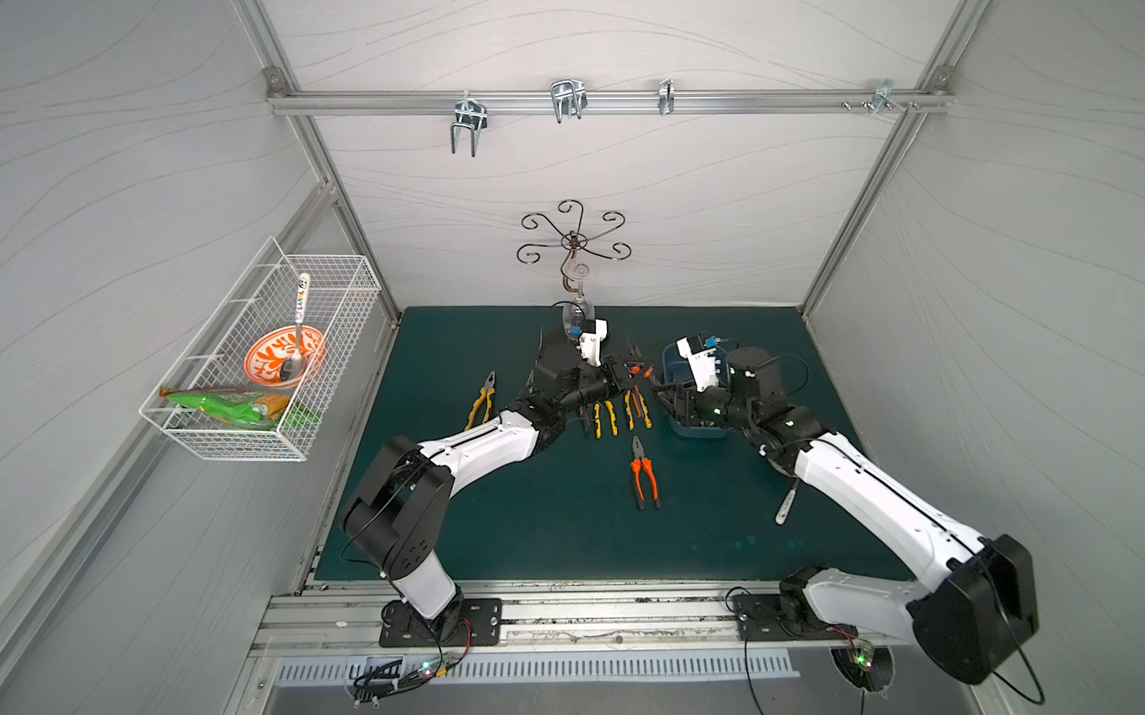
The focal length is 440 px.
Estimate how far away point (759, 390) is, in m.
0.591
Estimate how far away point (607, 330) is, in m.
0.781
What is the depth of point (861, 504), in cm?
49.2
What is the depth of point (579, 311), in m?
0.935
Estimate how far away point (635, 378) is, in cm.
76.5
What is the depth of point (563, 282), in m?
0.992
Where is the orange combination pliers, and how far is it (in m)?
(639, 461), 0.931 m
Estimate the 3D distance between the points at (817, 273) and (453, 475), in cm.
110.4
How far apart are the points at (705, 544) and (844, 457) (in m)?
0.408
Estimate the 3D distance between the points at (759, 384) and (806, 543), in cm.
45.3
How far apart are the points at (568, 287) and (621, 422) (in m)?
0.338
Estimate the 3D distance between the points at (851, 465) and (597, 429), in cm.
55.2
